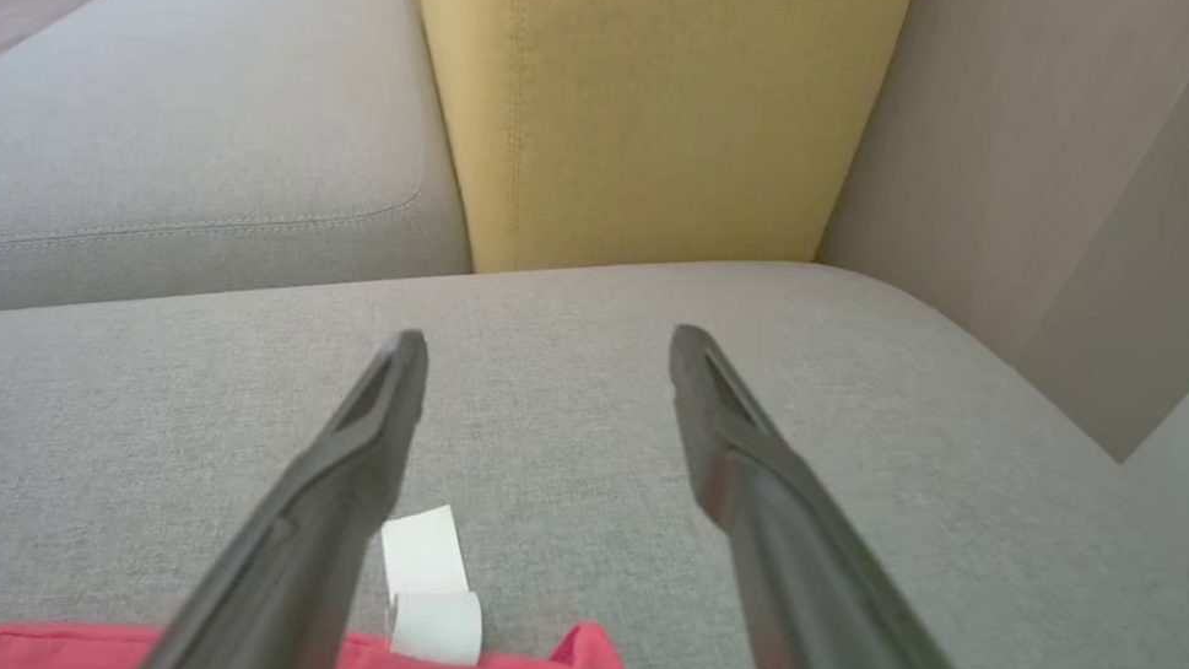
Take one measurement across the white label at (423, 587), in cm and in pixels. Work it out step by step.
Real span ≈ 2.5 cm
Endpoints: (388, 591), (467, 583)
Apparent span = √((467 - 388)² + (591 - 583)²) = 79 px
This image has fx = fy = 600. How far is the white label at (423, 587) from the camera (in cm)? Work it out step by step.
Depth = focal length × real span / apparent span = 600 × 2.5 / 79 = 19.0 cm
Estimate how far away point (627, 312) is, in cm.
33.9
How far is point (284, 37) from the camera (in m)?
0.77
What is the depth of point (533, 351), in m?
0.30
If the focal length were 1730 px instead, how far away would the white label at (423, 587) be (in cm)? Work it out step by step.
Depth = focal length × real span / apparent span = 1730 × 2.5 / 79 = 54.7 cm
